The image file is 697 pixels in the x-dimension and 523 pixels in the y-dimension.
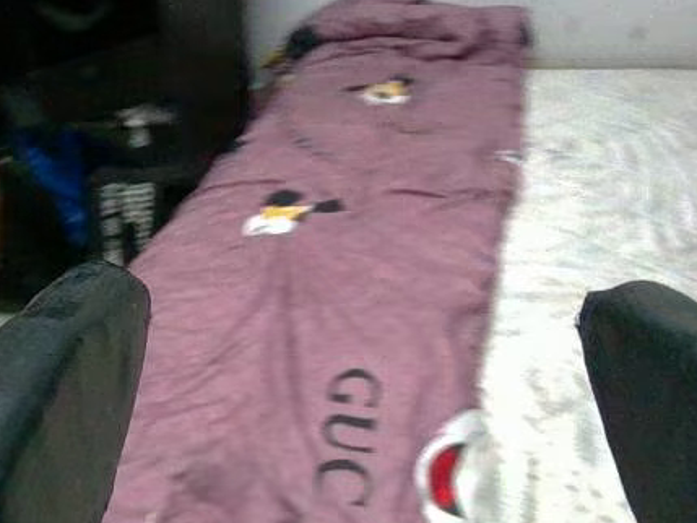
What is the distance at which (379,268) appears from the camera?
70.1cm

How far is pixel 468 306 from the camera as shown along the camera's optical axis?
63.3 centimetres

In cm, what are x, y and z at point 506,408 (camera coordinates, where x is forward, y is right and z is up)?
(54.6, 12.8, -12.0)

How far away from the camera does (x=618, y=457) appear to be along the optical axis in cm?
9.5

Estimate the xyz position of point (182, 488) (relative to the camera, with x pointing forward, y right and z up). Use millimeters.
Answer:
(421, -107, -147)

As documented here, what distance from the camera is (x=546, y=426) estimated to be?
1.720 ft

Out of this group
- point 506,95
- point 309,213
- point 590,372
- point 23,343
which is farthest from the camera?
point 506,95

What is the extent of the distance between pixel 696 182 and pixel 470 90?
0.400 metres

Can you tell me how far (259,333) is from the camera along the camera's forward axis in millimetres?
615

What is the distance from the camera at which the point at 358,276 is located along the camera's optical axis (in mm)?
692

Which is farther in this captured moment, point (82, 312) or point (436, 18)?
point (436, 18)

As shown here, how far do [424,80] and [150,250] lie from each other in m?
0.618

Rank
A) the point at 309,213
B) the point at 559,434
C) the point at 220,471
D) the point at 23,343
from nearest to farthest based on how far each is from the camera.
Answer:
the point at 23,343, the point at 220,471, the point at 559,434, the point at 309,213

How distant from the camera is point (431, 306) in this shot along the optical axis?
2.073ft

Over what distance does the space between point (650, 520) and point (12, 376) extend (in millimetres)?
77

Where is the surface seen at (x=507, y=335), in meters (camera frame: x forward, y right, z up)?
(0.631, 0.149, -0.070)

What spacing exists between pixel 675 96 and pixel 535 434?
83.5 cm

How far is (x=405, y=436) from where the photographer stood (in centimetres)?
51.1

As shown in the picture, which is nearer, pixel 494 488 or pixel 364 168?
pixel 494 488

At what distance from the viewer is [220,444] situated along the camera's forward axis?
507 mm

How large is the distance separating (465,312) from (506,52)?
0.746 m

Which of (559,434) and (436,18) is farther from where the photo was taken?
(436,18)

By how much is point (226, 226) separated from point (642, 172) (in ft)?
1.811
